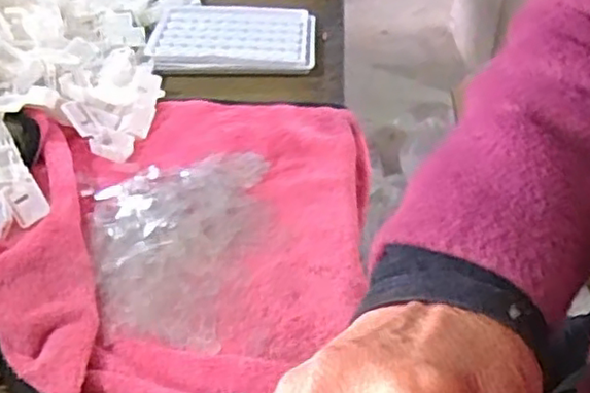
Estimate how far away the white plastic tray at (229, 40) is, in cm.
58.1
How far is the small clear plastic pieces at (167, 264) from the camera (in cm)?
39.5
